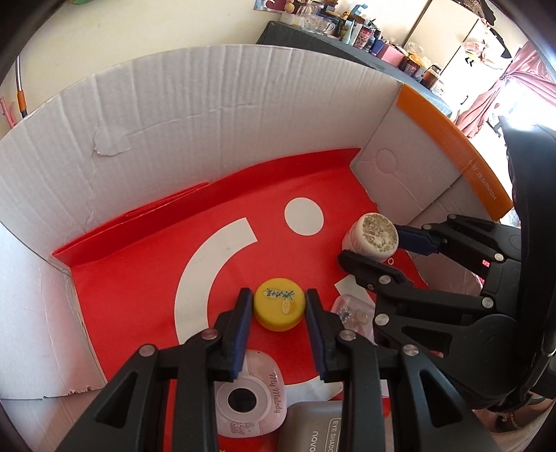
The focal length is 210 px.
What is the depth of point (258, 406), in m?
0.080
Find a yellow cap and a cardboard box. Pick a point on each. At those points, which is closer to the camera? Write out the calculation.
Yellow cap: pixel (278, 303), depth ≈ 11.5 cm
Cardboard box: pixel (153, 127), depth ≈ 7.5 cm
Depths: 7.5 < 11.5
Closer to the camera: cardboard box
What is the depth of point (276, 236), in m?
0.152
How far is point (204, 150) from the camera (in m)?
0.105
